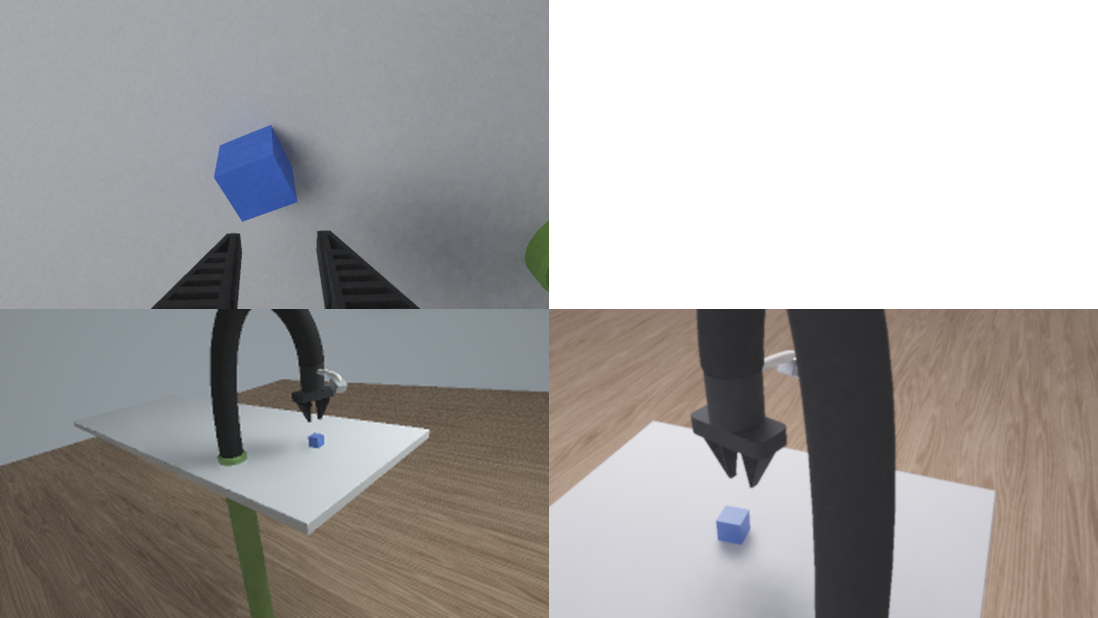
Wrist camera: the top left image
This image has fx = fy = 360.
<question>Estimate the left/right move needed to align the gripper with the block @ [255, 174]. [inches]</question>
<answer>About 0.4 in to the left, I think.</answer>
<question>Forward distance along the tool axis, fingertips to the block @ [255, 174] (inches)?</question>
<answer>2.1 in forward.</answer>
